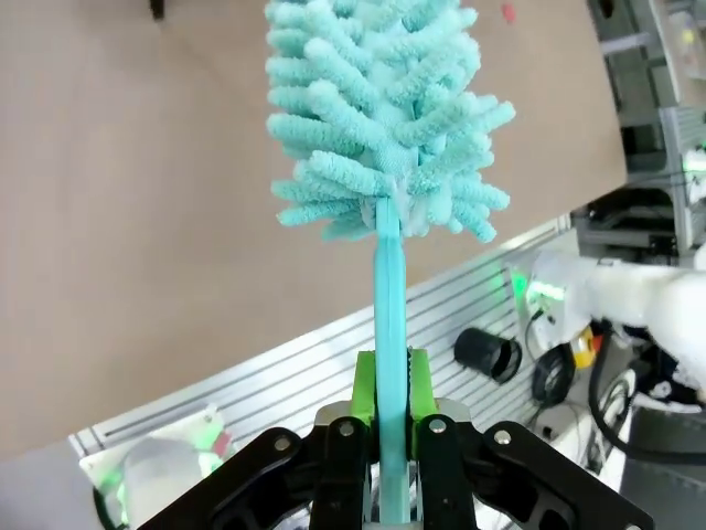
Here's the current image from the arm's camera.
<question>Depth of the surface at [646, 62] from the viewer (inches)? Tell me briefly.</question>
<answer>The distance between the lens and the surface at [646, 62] is 80.7 inches.</answer>
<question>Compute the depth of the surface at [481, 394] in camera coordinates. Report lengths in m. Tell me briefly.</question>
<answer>Relative to the camera, the surface at [481, 394] sits at a depth of 0.780 metres.</answer>
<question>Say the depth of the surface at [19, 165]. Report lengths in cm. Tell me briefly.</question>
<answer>The estimated depth of the surface at [19, 165] from the camera is 28.4 centimetres.</answer>
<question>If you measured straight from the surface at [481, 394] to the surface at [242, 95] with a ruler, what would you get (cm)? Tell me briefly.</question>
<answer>The surface at [481, 394] and the surface at [242, 95] are 70.8 centimetres apart.</answer>
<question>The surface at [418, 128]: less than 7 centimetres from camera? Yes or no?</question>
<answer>no</answer>
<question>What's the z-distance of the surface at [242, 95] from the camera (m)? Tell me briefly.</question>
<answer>The surface at [242, 95] sits 0.375 metres from the camera.</answer>
